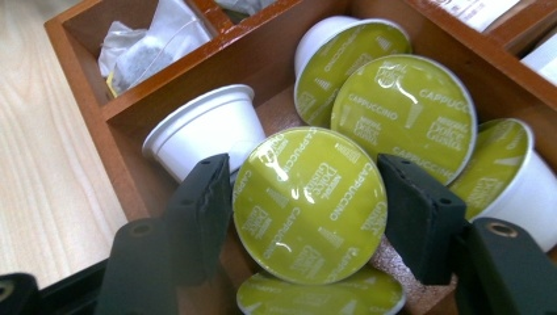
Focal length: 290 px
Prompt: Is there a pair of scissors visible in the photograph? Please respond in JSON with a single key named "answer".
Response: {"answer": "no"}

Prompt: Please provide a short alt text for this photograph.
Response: A black gripper is positioned around a cappuccino capsule in a compartmented wooden box.

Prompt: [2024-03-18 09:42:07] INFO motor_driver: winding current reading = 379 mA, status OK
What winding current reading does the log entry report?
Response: The log entry reports a winding current of 379 mA.

Prompt: How much deeper does point (293, 13) sit in the image than point (365, 276)? (in inches)
Response: 1.3 inches

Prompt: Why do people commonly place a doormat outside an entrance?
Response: People commonly place a doormat outside an entrance so that visitors may wipe dirt and moisture from their shoes.

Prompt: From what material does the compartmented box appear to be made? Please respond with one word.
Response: Wood

